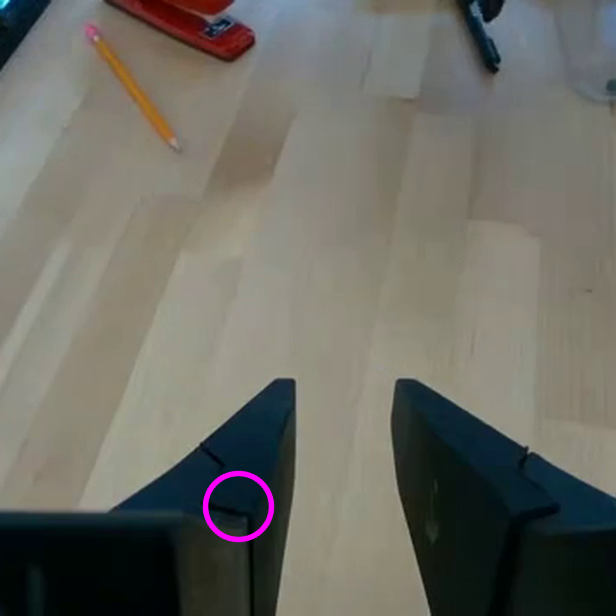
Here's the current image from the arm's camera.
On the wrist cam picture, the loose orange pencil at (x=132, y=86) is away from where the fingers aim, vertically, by eight centimetres up.
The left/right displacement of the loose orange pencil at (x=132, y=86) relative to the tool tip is fifteen centimetres left.
